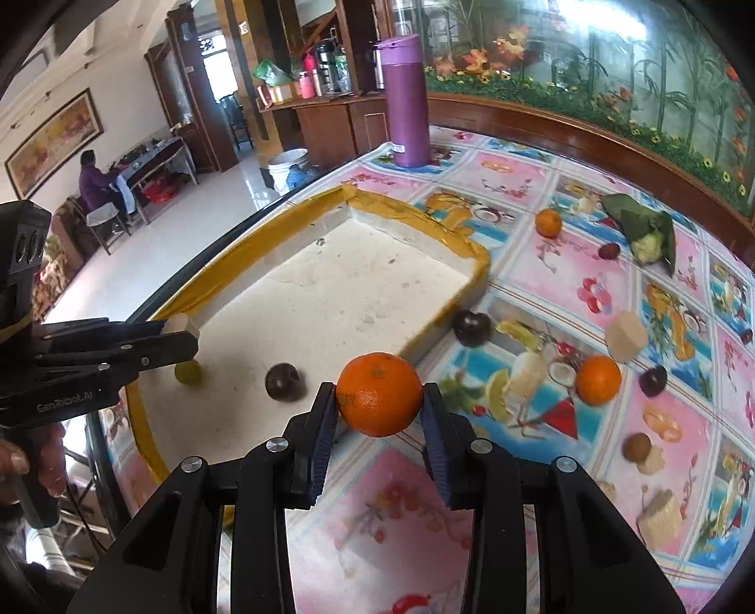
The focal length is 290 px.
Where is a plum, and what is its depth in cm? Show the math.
Pixel: (282, 381)
Endpoints: (285, 362), (285, 402)
Size in pixels = 402 - 362 = 40 px
True size: about 2.7 cm
Distance = focal length * true size / size in pixels = 290 * 2.7 / 40 = 19.6 cm
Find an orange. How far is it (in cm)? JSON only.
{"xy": [380, 395], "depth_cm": 9.8}
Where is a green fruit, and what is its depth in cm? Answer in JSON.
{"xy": [189, 373], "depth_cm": 20.6}
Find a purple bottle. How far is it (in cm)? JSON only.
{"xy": [406, 102], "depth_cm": 33.6}
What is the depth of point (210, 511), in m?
0.053
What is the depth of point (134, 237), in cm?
240.1
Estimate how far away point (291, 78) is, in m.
1.338
